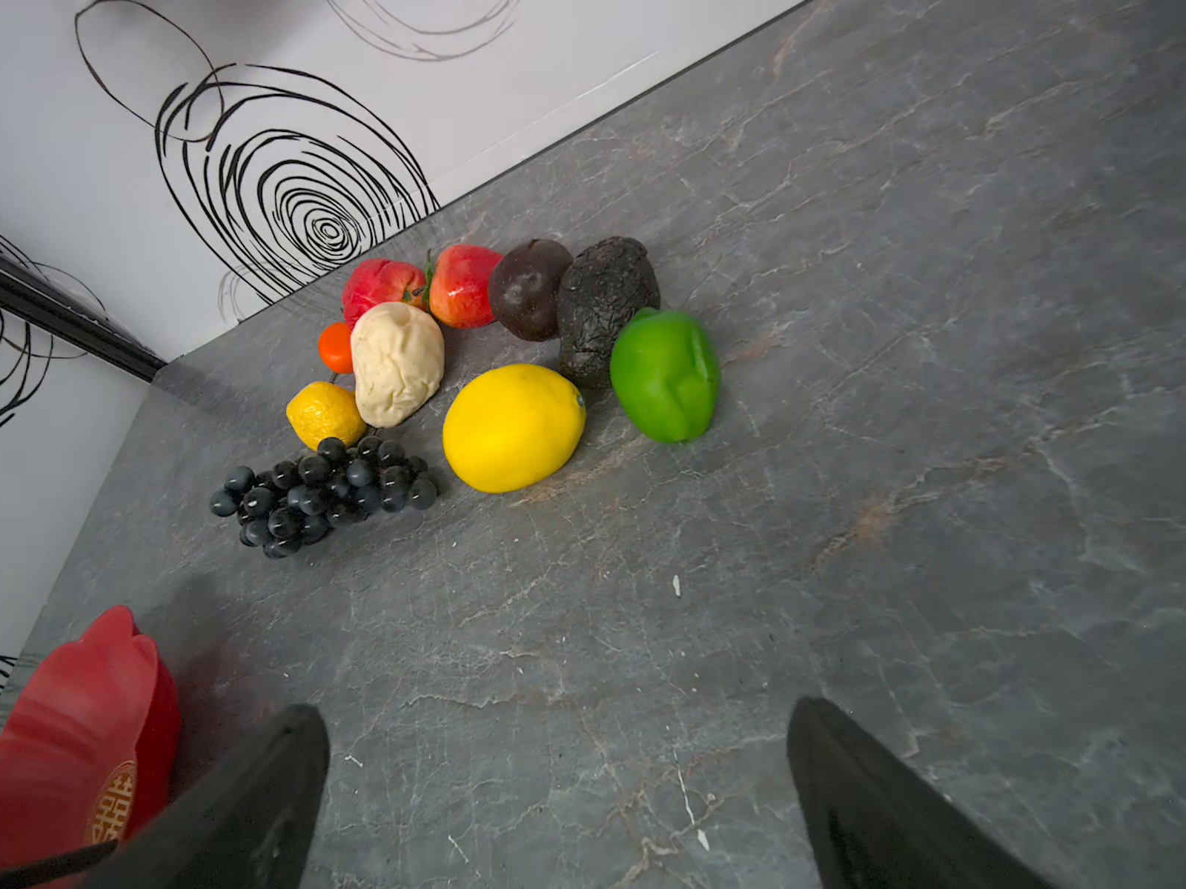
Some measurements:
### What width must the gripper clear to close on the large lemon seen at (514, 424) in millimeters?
80

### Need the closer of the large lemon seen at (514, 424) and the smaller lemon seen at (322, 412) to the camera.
large lemon

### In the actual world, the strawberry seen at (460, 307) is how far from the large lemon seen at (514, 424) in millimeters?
146

